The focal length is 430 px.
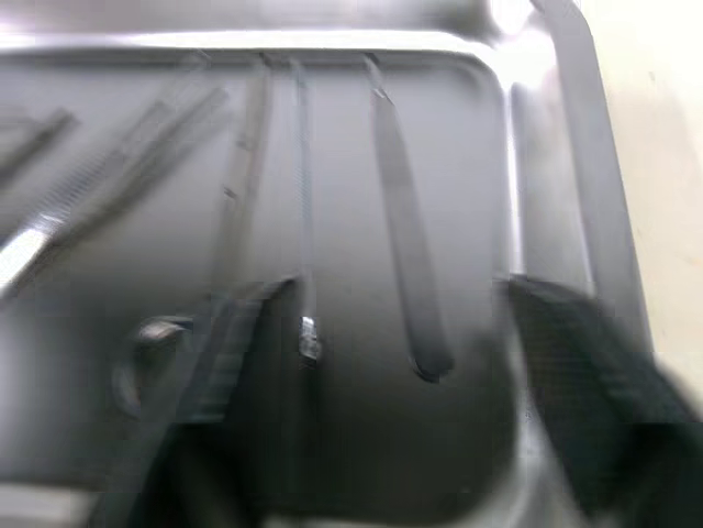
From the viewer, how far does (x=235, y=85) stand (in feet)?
0.58

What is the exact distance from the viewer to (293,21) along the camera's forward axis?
17.6cm

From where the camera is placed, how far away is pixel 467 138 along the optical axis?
143mm

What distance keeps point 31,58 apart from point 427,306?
0.694 ft

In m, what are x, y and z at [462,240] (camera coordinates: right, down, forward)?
(0.032, -0.006, 0.124)

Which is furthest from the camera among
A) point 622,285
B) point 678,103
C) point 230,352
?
point 678,103

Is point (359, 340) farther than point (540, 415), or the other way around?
point (359, 340)

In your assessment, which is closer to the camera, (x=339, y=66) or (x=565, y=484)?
(x=565, y=484)

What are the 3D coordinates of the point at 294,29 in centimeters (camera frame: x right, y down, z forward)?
(-2.3, -9.5, 17.6)

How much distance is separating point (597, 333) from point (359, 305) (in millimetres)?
61

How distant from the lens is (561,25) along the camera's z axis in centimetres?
14.6

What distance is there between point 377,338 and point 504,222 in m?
0.05

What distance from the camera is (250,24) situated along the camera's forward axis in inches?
7.04

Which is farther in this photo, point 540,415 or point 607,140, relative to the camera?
point 607,140

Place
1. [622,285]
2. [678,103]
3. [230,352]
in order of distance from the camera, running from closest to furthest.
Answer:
[230,352] < [622,285] < [678,103]

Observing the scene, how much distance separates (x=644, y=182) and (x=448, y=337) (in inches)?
3.06

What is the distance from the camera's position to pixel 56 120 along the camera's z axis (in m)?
0.18

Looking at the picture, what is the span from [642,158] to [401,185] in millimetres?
75

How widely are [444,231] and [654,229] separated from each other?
5.7 centimetres

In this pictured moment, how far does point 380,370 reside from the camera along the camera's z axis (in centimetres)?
10.6

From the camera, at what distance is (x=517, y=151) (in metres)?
0.14

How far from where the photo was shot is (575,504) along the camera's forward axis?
73 mm

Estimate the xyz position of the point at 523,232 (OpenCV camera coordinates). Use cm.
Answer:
(4.9, -0.8, 12.3)
